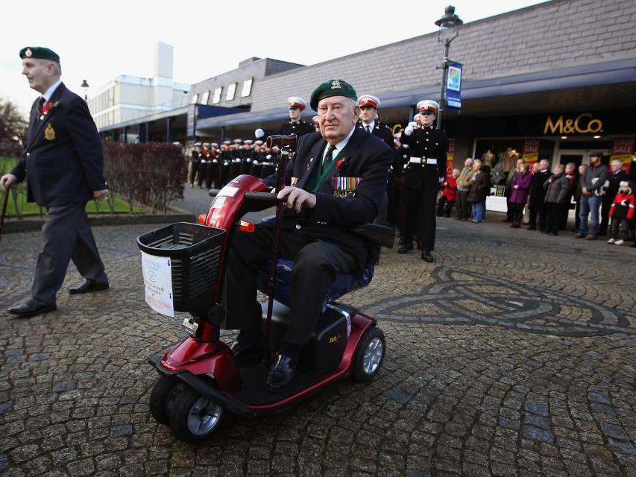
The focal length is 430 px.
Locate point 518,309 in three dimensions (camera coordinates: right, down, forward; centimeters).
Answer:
(210, 74, 445)

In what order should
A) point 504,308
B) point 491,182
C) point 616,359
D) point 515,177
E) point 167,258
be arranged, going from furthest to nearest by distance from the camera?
point 491,182 → point 515,177 → point 504,308 → point 616,359 → point 167,258

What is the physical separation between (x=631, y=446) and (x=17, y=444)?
10.1 feet

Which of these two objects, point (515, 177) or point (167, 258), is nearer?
point (167, 258)

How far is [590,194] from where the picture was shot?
34.4ft

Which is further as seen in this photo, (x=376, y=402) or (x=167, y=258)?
(x=376, y=402)

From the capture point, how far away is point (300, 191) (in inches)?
80.4

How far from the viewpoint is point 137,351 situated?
306 centimetres

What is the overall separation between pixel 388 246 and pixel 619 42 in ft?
40.2

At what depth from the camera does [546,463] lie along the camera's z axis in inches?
81.7

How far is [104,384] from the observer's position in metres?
2.60

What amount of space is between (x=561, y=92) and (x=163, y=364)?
1228 cm

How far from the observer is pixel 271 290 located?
224 cm

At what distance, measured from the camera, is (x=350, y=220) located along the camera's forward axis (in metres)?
2.32

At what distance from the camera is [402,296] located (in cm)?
468

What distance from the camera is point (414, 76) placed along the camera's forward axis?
16.3 m

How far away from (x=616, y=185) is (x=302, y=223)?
1083cm

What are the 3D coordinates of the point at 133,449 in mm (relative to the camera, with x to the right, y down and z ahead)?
(-874, 1000, 2039)

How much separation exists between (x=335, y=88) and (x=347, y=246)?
98cm

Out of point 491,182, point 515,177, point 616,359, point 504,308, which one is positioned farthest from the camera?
point 491,182

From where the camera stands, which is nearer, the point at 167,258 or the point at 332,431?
the point at 167,258

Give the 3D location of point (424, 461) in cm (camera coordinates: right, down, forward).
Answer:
(51, 107, 205)

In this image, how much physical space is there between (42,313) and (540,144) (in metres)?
15.1
